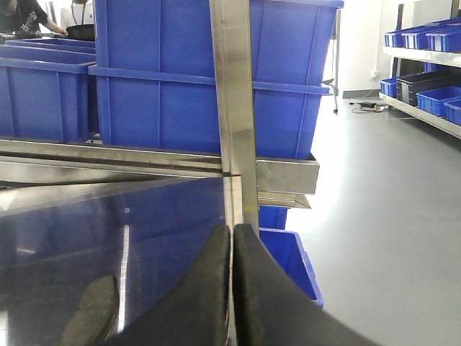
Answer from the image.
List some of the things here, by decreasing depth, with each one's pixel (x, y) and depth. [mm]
blue plastic bin: [286, 248], 1283 mm
blue plastic bin: [69, 45], 1069 mm
blue plastic bin: [137, 108], 713 mm
blue plastic bin: [44, 92], 700 mm
blue plastic bin: [290, 38], 672 mm
metal shelving rack: [251, 181], 661 mm

